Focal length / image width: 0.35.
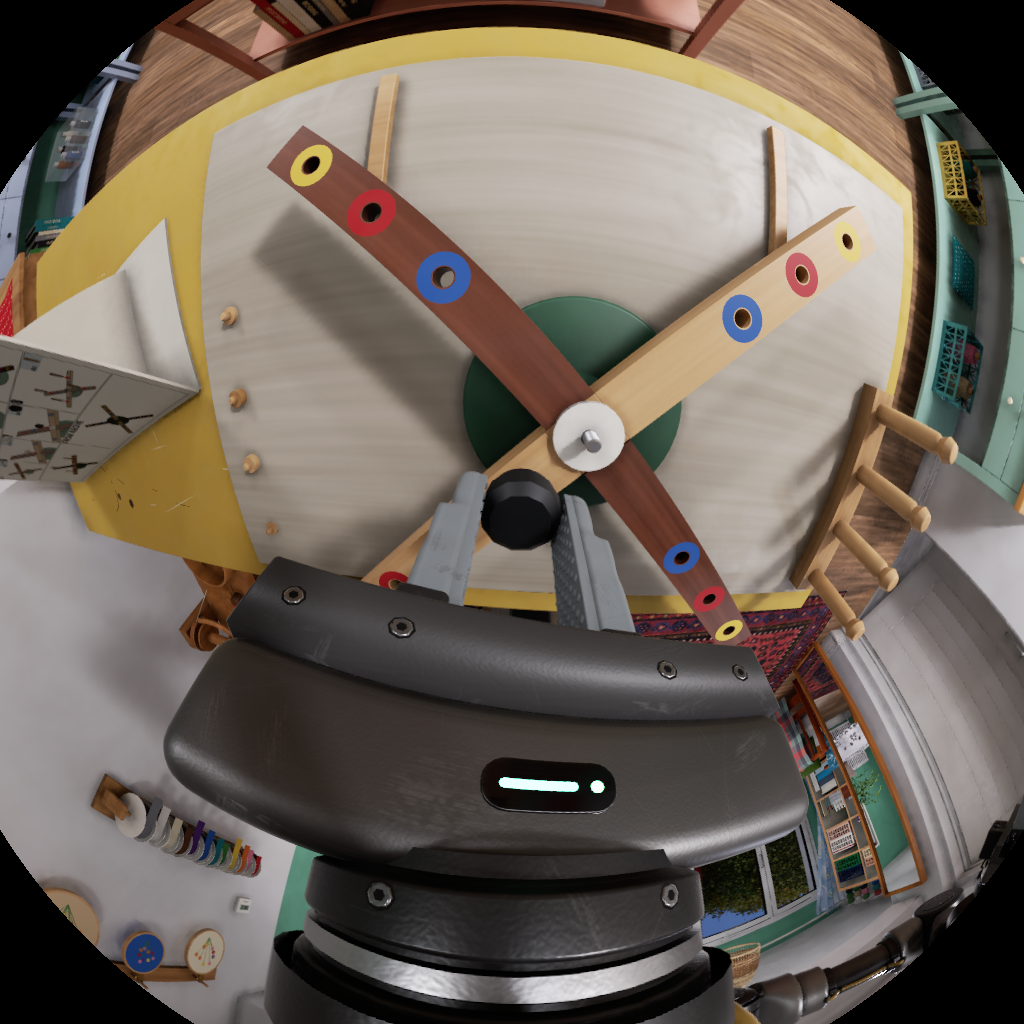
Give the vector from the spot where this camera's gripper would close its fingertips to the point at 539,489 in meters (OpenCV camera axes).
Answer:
(0.007, -0.005, -0.019)

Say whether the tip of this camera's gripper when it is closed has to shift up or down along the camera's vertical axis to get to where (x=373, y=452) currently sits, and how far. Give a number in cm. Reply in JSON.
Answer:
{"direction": "up", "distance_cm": 4.2}

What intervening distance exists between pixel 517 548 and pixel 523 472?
0.099 feet

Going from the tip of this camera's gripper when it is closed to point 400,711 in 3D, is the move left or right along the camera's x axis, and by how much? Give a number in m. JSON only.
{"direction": "left", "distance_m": 0.019}

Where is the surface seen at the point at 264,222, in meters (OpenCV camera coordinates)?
(-0.183, -0.214, 0.162)

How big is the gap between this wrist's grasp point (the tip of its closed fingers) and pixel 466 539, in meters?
0.051

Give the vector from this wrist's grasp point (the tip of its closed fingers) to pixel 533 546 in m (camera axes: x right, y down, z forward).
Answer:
(0.005, 0.017, -0.009)

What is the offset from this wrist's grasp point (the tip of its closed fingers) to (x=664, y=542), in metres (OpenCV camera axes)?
(0.095, 0.023, 0.067)

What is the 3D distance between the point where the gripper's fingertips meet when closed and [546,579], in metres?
0.177

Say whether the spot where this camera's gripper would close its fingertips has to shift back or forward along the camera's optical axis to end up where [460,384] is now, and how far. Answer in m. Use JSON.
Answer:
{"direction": "forward", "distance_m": 0.080}

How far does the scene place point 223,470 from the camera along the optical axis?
0.280 m

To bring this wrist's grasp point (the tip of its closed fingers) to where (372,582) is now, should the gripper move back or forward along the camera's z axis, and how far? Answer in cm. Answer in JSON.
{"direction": "forward", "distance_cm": 9.4}

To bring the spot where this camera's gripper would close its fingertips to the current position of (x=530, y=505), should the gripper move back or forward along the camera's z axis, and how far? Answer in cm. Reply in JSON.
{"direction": "back", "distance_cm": 1.9}

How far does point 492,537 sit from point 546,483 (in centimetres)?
3.0

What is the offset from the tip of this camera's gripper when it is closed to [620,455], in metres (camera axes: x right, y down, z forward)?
(0.056, -0.028, 0.038)

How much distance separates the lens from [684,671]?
0.204 ft

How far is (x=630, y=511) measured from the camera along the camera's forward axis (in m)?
0.208

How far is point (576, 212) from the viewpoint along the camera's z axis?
169 mm

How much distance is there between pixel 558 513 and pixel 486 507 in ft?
0.090

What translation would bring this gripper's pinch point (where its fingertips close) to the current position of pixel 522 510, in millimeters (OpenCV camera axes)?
(0, 3, -18)
